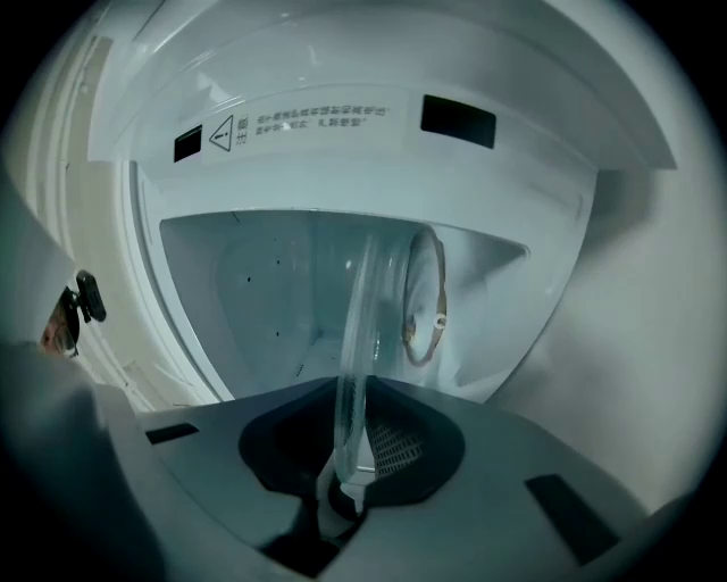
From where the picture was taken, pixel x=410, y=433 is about 6.5 centimetres away.
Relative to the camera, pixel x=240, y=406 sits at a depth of 5.4 centimetres.
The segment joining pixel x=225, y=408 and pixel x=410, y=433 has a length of 8.2 centimetres.
